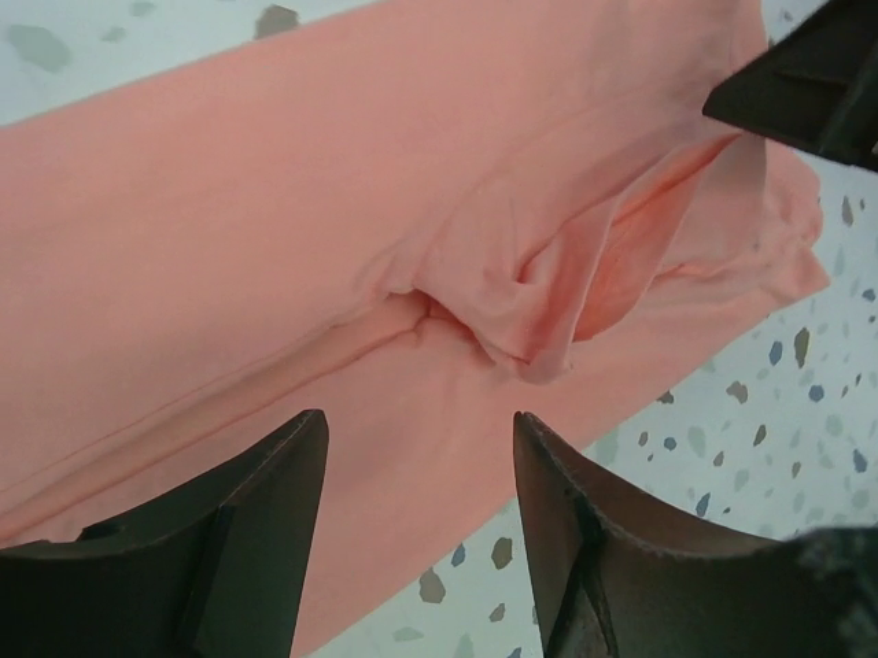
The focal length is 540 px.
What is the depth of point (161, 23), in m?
0.20
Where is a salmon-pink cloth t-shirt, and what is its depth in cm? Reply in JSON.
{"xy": [421, 220], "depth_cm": 23.7}
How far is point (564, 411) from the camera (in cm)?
27.6
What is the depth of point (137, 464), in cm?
20.0
